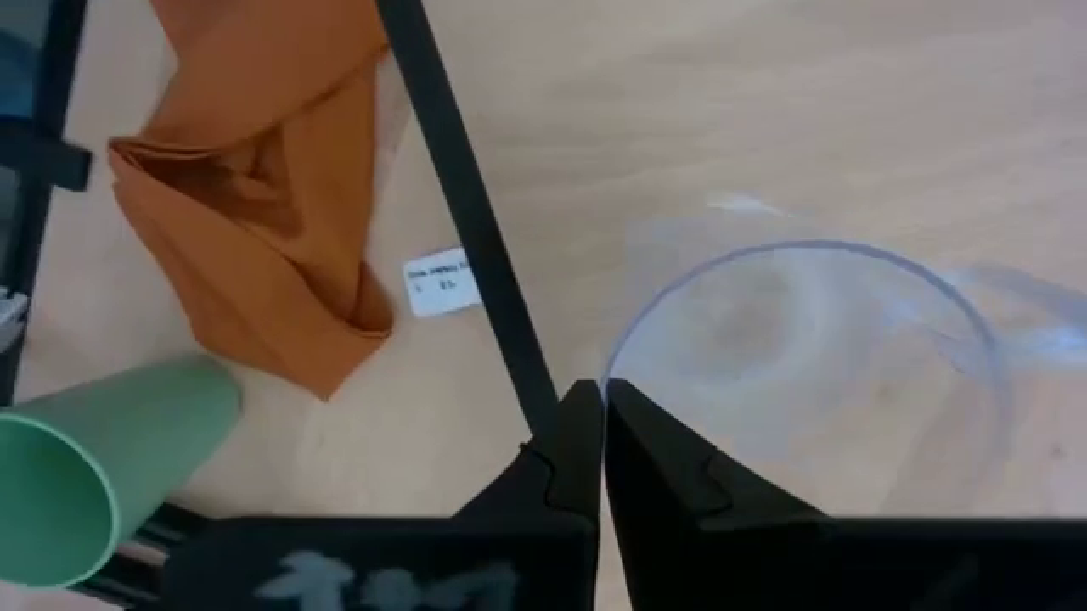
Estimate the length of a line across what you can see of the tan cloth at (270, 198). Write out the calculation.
Physical size ~ 13.8 cm
Edge pixels: (118, 202), (370, 196)
Apparent size = sqrt((370 - 118)**2 + (202 - 196)**2) = 252 px
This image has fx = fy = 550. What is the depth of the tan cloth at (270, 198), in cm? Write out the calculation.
Depth = focal length * physical size / apparent size = 550 * 13.8 / 252 = 30.1 cm
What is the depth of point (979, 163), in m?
0.173
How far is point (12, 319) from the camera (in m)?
0.338
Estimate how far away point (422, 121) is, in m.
0.144
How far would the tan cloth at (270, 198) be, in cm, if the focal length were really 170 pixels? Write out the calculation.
Depth = focal length * physical size / apparent size = 170 * 13.8 / 252 = 9.3 cm
